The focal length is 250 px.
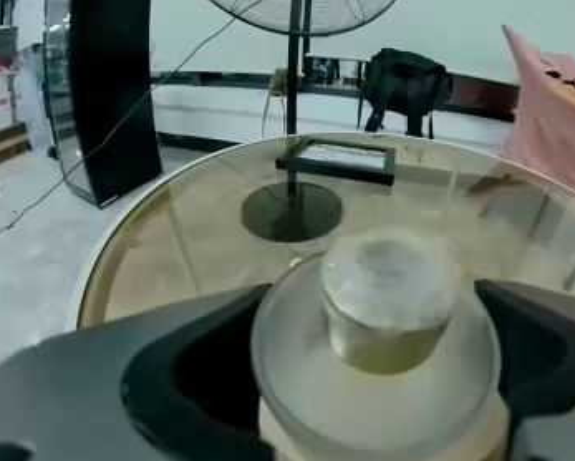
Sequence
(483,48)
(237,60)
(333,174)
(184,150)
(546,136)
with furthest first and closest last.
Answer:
1. (184,150)
2. (237,60)
3. (483,48)
4. (546,136)
5. (333,174)

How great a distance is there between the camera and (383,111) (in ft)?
3.580

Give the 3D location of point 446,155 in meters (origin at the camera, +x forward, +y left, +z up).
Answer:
(0.404, -0.305, 0.138)

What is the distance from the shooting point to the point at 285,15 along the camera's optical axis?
588 millimetres

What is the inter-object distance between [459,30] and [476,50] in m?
0.154

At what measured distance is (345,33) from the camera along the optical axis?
3.780 feet

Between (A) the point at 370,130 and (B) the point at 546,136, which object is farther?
(A) the point at 370,130

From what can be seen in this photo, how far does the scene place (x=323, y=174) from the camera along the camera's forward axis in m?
0.321

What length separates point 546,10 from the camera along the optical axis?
1.688ft

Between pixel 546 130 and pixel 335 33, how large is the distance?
0.852 m

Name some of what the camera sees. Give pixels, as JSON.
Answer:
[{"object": "black cabinet", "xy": [108, 73]}, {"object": "small container", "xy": [385, 291]}, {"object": "round glass desk", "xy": [164, 232]}]

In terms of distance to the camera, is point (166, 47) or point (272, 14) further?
point (166, 47)

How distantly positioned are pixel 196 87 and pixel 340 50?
1111 mm

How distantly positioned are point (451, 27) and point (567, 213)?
1.327 metres

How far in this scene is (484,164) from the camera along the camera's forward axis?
0.356 m

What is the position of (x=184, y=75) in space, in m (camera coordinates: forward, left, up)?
(1.772, 0.878, 1.121)

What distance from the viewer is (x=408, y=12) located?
908 mm

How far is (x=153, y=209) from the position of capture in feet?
0.981
